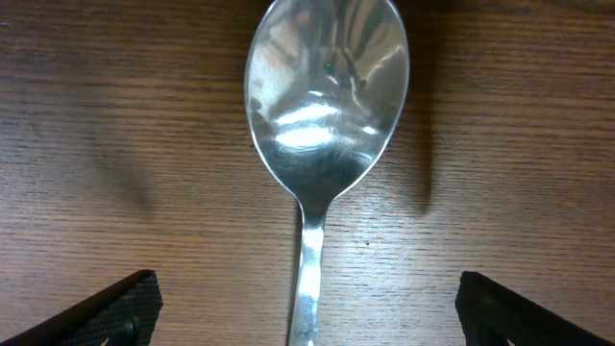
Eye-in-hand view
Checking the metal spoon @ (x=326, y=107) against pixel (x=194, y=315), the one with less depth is the metal spoon @ (x=326, y=107).
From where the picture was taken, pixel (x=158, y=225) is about 113 millimeters away.
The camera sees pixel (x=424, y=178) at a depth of 105 millimeters.
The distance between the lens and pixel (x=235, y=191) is 106 millimeters.
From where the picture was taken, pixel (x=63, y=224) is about 112 millimeters away.
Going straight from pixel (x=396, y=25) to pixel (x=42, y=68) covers 98 millimeters.
